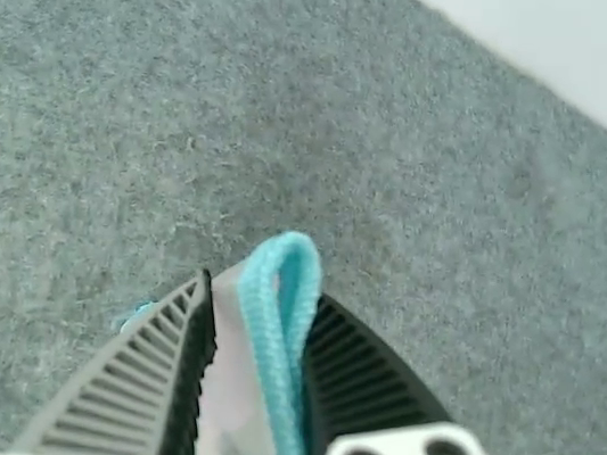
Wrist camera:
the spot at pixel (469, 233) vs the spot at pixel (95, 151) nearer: the spot at pixel (95, 151)
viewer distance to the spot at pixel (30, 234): 237 mm
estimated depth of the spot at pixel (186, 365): 98 mm
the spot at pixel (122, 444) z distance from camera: 79 mm
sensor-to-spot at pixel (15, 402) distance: 234 mm
